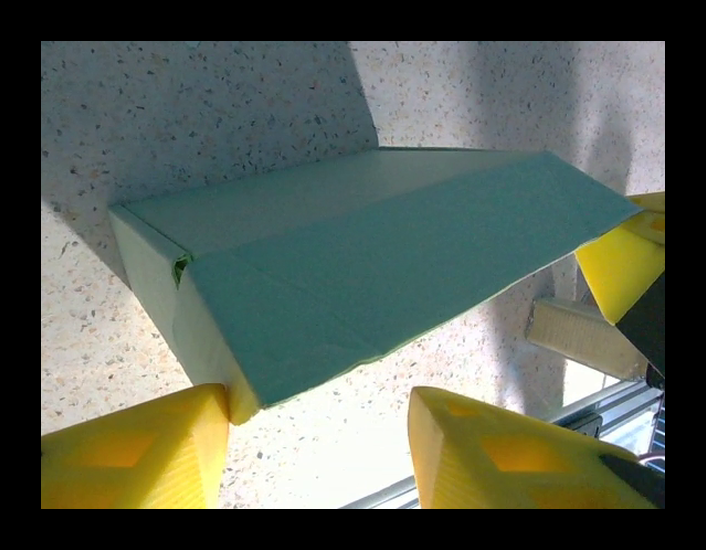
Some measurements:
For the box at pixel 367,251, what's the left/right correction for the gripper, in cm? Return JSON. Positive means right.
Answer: {"right_cm": 1.2}
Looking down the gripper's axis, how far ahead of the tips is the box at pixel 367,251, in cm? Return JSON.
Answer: {"result_cm": 3.1}
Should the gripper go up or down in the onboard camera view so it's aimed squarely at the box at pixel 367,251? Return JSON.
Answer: {"result": "up"}
